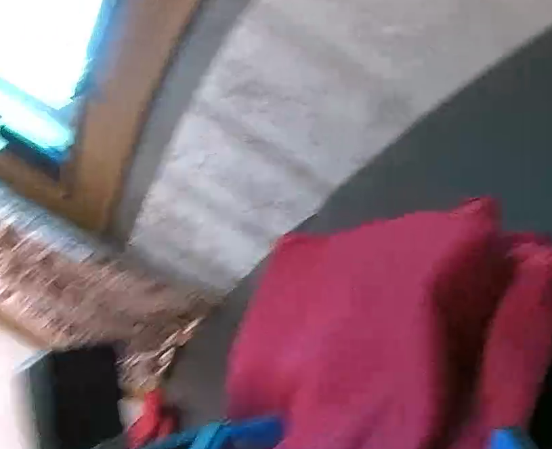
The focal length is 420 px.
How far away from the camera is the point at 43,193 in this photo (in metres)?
0.838

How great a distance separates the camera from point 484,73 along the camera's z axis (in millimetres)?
446

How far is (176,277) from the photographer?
3.061 feet

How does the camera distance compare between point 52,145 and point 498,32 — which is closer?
point 498,32

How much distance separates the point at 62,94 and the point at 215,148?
0.381m

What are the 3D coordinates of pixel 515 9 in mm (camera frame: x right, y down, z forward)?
(245, -261, 372)

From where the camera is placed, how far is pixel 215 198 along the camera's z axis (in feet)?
2.386

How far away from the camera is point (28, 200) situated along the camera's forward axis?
84.7 centimetres

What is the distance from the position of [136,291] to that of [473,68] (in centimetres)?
75.6

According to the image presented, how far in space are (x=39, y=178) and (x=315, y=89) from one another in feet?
2.101

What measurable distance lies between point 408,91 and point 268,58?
0.183 meters

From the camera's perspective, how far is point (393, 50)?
46.4 centimetres

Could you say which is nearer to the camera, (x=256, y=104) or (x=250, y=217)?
(x=256, y=104)

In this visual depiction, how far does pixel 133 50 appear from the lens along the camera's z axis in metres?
0.564

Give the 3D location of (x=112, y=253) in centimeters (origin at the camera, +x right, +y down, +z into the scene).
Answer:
(-37.0, 4.8, 89.3)

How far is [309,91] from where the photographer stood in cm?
53.8

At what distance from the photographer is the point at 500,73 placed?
429mm

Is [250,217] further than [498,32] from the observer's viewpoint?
Yes

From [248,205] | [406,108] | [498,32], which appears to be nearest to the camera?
[498,32]

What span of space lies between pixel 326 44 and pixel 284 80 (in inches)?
3.05

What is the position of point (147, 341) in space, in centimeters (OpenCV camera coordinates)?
(-32.3, 27.0, 96.9)

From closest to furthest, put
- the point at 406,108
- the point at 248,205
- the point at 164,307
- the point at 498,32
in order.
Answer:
1. the point at 498,32
2. the point at 406,108
3. the point at 248,205
4. the point at 164,307

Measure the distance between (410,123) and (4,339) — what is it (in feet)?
7.359
